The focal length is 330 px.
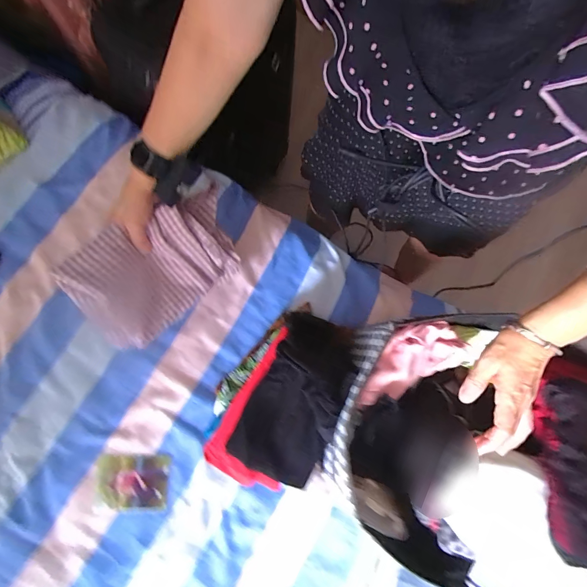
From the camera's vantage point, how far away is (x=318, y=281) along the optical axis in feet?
2.186

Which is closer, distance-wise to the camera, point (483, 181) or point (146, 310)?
point (483, 181)

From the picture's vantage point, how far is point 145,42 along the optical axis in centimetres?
69.3

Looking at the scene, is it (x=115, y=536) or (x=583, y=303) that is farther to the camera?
(x=115, y=536)

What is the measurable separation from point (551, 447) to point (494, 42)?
1.645 ft

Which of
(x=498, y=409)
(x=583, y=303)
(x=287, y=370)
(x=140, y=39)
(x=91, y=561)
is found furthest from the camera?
(x=140, y=39)

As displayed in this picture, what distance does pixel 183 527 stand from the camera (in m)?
0.574

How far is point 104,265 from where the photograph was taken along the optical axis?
0.472m

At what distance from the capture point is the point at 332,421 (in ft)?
1.651

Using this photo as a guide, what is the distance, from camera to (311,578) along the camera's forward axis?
0.567 metres

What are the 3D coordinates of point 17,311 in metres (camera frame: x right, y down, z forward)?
(-0.534, 0.035, 0.635)

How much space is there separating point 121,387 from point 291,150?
96.1 cm

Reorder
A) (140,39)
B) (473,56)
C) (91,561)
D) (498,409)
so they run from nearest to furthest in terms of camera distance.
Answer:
(473,56), (498,409), (91,561), (140,39)

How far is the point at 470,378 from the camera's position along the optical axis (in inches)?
15.67

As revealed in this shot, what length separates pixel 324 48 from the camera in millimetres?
1107

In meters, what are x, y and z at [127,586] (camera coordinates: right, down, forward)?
(-0.278, 0.492, 0.550)

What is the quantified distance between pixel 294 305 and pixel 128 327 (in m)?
0.300

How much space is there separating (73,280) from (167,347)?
0.222 m

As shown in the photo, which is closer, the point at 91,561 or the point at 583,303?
the point at 583,303

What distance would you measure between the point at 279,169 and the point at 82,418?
95.6cm

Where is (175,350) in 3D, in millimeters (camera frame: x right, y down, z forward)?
(-221, 107, 616)

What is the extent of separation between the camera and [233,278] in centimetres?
63.5

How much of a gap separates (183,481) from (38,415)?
0.305m
